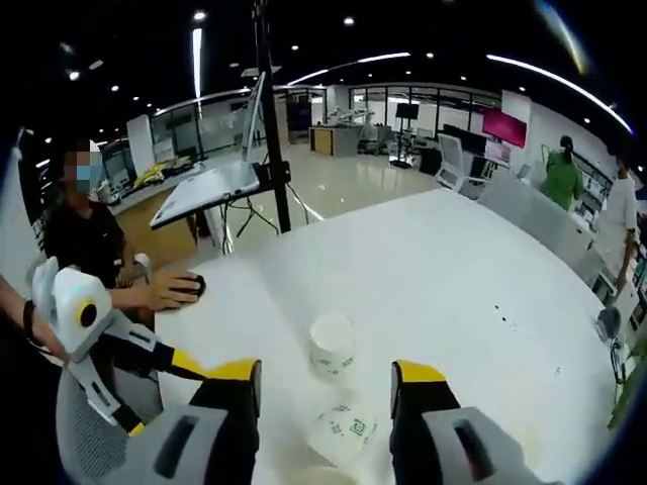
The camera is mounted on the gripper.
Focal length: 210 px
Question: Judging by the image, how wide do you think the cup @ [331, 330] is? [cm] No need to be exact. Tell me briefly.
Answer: Close to 5 cm.

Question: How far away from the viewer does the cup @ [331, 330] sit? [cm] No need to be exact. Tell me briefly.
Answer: The depth is 23 cm.

